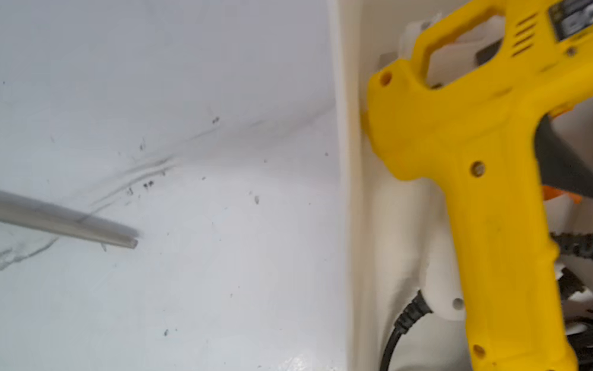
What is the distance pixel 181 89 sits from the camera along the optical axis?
0.605 ft

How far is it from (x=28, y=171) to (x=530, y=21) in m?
0.201

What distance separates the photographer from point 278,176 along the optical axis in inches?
7.09

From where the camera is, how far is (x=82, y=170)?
19.7cm

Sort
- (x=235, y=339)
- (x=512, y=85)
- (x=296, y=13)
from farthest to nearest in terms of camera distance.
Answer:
(x=235, y=339) > (x=296, y=13) > (x=512, y=85)

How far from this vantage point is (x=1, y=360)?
8.49 inches

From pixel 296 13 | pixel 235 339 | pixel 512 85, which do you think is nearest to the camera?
pixel 512 85

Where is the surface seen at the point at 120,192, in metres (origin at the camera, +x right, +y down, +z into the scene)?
(-0.072, 0.005, 0.195)

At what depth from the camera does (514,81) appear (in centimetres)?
10.3

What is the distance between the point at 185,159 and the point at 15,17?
0.253ft

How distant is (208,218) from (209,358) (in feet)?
0.210

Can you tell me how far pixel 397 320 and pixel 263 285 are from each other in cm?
6.3

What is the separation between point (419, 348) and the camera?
6.87 inches

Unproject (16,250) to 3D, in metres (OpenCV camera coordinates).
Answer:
(-0.118, 0.029, 0.207)

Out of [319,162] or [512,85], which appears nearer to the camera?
[512,85]

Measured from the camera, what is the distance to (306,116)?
17.5 cm

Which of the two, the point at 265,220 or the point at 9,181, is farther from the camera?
the point at 9,181

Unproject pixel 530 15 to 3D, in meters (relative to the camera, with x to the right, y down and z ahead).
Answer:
(0.063, -0.043, 0.103)

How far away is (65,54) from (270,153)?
86mm

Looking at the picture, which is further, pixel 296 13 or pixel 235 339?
pixel 235 339

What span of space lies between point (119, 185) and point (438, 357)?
0.524 ft

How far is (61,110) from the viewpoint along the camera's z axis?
0.195m

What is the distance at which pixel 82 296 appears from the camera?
0.204 meters
